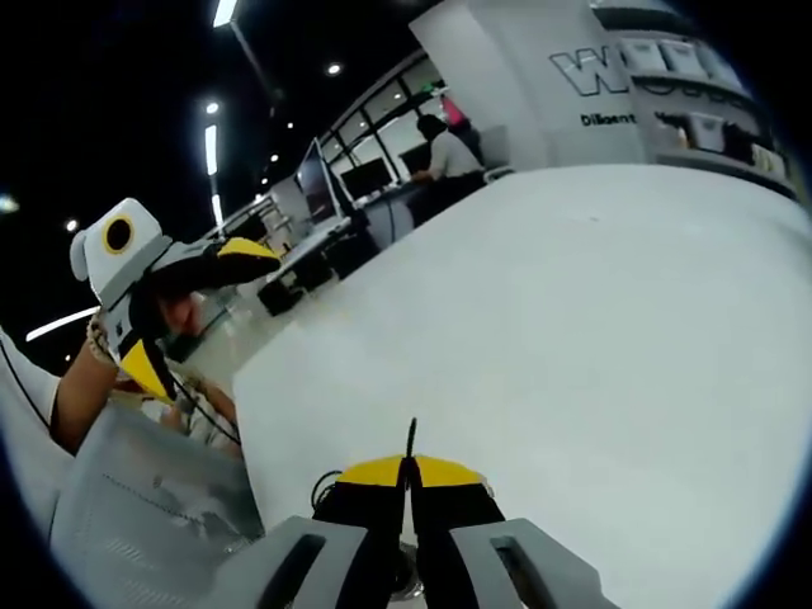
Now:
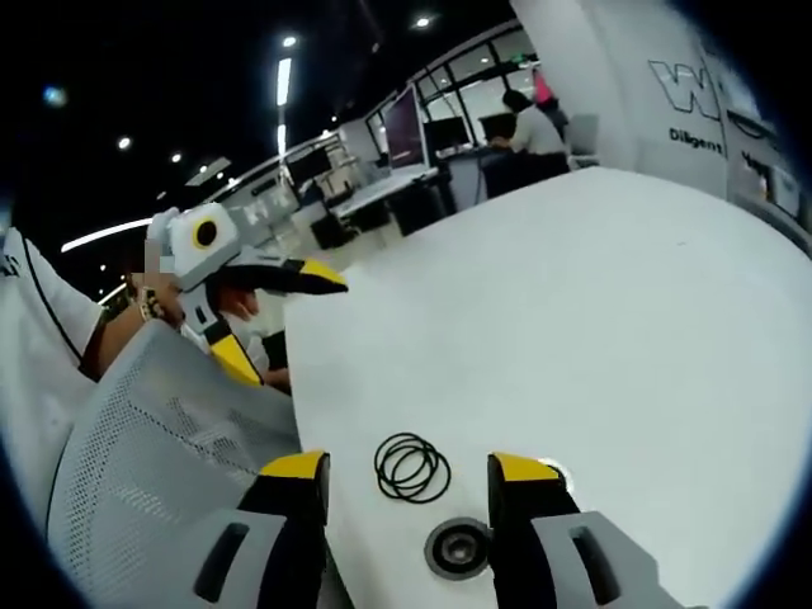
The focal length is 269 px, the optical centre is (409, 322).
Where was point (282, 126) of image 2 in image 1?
[216, 195]
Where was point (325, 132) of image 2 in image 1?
[258, 196]
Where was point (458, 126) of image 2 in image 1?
[380, 167]
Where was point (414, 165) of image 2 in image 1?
[330, 218]
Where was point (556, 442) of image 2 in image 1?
[474, 450]
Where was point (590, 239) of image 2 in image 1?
[500, 244]
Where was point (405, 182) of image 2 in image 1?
[323, 236]
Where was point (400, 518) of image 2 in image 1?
hidden
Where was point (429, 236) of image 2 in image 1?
[351, 283]
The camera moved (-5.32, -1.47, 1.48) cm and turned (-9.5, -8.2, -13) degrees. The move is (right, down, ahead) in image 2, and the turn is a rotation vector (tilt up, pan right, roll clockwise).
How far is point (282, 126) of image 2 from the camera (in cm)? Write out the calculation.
Same point in image 1: (216, 195)
Lens distortion: too large to triangulate
Depth by eye ≈ 323.7 cm
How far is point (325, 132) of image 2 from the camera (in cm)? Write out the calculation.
Same point in image 1: (258, 196)
Lens distortion: too large to triangulate
Depth by eye ≈ 413.4 cm
